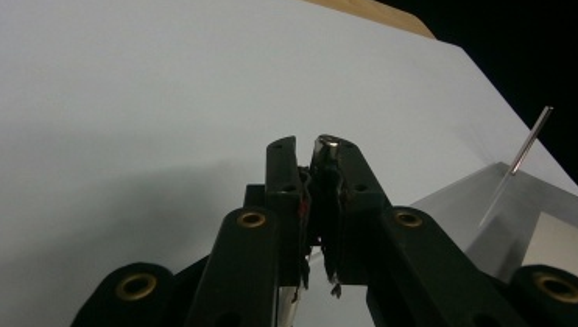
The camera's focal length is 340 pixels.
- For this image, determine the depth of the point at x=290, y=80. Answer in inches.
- 8.2 inches
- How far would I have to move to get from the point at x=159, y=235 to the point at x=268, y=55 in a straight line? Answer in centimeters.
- 13.9 centimeters
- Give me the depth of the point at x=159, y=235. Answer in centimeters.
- 11.1 centimeters
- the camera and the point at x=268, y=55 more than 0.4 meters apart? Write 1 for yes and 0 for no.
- 0
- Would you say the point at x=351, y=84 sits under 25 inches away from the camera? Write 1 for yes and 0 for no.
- 1
